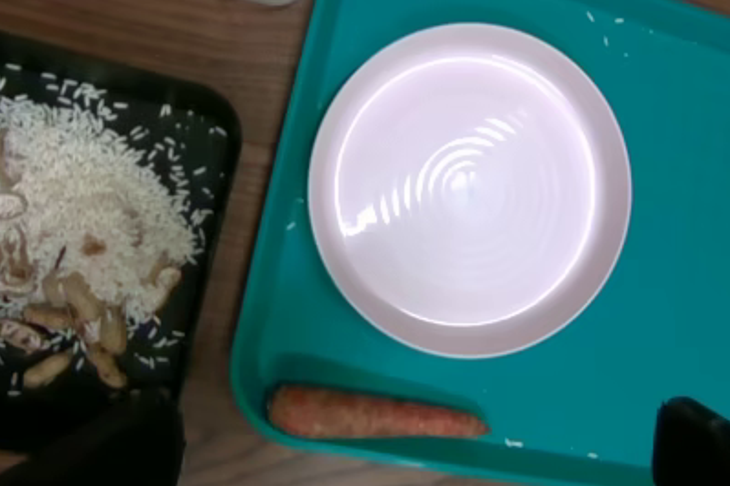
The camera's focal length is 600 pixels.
<question>Distance, please: fingertips to the white bowl at (469, 165). [inches]</question>
<answer>10.3 inches</answer>
